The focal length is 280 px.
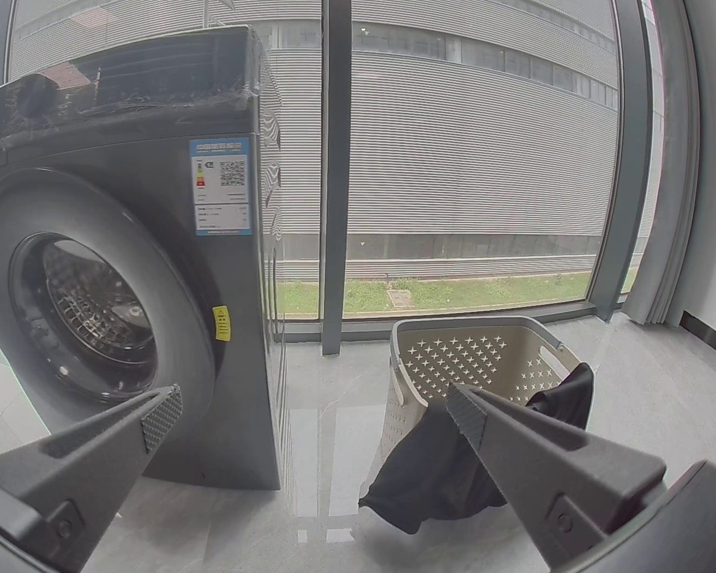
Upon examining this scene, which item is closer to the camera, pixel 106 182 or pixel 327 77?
pixel 106 182

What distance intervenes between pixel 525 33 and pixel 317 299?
1.351 m

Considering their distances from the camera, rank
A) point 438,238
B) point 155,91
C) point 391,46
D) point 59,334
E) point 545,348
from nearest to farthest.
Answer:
point 155,91 < point 59,334 < point 545,348 < point 391,46 < point 438,238

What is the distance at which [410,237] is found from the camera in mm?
1063

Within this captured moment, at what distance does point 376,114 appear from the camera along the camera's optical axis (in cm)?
84.2

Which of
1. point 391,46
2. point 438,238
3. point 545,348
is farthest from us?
point 438,238

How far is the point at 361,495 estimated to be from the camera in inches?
23.07

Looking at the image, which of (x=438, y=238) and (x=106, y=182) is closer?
(x=106, y=182)

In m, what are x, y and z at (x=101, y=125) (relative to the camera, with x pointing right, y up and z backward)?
(-0.278, 0.172, -0.199)

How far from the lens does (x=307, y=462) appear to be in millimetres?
647

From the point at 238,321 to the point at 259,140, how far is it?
0.738ft

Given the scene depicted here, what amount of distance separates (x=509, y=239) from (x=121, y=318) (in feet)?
4.353

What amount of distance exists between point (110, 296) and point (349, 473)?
0.639m

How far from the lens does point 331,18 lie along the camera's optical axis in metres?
0.562

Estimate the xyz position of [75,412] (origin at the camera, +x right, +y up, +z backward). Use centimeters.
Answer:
(-54.5, -28.4, -37.7)

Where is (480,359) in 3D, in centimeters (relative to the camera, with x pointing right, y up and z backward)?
(30.8, -18.6, -69.9)

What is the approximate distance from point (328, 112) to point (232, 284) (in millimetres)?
599

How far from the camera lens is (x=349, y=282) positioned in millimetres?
1094

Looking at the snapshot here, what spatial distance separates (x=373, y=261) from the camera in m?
1.076

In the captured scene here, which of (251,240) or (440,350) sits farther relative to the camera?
(440,350)

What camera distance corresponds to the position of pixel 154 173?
243mm

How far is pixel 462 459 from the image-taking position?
0.408 metres

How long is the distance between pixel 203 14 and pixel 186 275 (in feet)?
3.082
